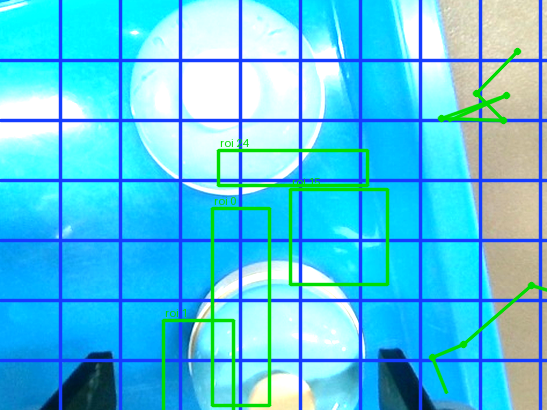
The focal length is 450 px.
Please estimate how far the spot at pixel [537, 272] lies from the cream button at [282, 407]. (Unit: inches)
4.5
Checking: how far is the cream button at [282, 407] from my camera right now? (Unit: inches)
5.4
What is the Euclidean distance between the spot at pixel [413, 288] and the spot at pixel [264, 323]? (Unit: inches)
2.2
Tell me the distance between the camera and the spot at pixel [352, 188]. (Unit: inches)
6.5
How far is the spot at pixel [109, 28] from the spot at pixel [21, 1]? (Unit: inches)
1.2
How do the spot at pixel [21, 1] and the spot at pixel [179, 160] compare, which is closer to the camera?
spot at pixel [179, 160]
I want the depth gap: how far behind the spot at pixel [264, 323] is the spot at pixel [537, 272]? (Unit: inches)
1.3
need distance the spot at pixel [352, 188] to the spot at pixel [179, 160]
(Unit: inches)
2.6
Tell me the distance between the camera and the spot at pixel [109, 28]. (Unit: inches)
6.2
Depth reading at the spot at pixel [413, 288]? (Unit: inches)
6.3
